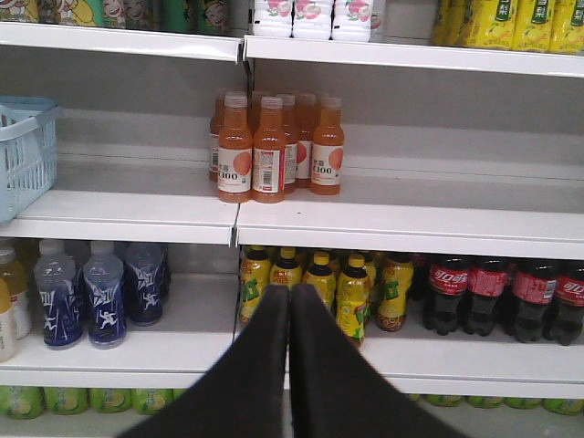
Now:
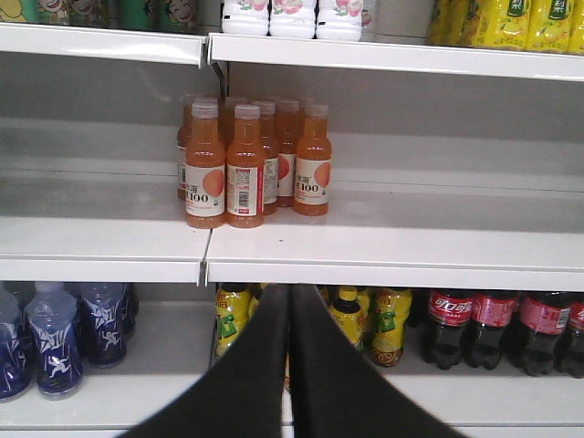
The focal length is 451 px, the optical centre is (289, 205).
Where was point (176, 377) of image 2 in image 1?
[206, 334]
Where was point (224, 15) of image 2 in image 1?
[255, 21]
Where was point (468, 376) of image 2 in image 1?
[463, 341]
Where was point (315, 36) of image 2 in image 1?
[331, 38]
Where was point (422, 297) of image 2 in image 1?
[422, 269]
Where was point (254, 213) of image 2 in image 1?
[275, 190]
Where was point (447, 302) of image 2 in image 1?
[445, 273]
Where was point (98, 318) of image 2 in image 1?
[140, 280]
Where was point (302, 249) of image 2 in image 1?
[317, 220]
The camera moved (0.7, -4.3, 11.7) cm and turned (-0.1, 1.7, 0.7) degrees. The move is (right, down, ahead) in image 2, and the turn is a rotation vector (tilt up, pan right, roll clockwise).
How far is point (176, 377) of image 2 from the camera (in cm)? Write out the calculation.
Same point in image 1: (206, 334)
Lens distortion: small
With the camera's turn undone = (206, 334) rotated by (0.1, -1.7, -0.7) degrees = (194, 335)
Parallax in y = 335 - 377 = -42 px
Pixels from centre = 335 - 205 = 130 px
Depth = (focal length × move down - pixels from centre × move ahead) / parallax = (451 × (-4.3) - 130 × 11.7) / (-42) = (-1939.3 - 1521) / (-42) = -3460.3 / (-42) = 82.4 cm
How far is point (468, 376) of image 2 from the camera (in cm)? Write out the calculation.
Same point in image 1: (463, 341)
Lens distortion: small
With the camera's turn undone = (463, 341) rotated by (0.1, -1.7, -0.7) degrees = (449, 337)
Parallax in y = 337 - 376 = -39 px
Pixels from centre = 337 - 205 = 132 px
Depth = (focal length × move down - pixels from centre × move ahead) / parallax = (451 × (-4.3) - 132 × 11.7) / (-39) = (-1939.3 - 1544.4) / (-39) = -3483.7 / (-39) = 89.3 cm
